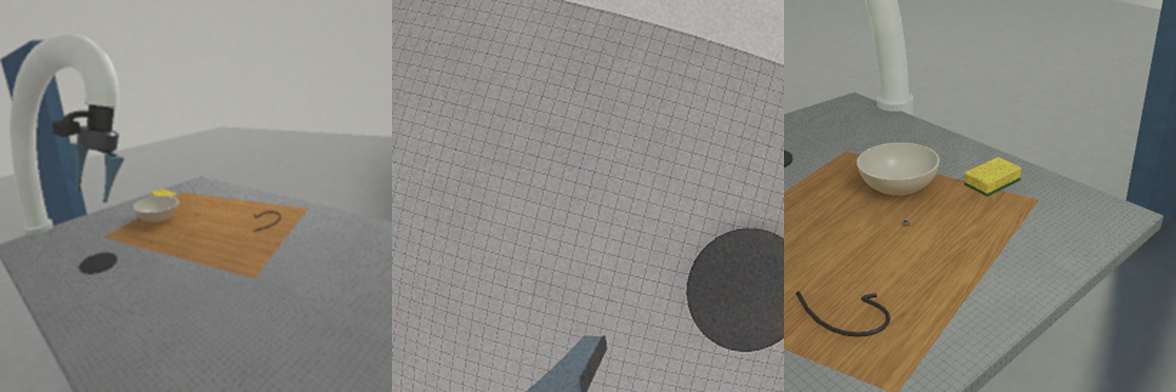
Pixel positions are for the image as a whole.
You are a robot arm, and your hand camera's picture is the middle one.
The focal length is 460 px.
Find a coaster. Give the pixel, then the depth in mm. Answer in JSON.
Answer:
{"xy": [747, 289], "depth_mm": 331}

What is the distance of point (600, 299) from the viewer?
0.346 m

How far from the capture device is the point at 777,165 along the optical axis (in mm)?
336

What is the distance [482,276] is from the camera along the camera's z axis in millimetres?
355

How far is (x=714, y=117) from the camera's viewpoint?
342 millimetres

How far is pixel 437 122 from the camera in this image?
1.190 feet

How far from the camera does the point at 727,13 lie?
0.951 metres
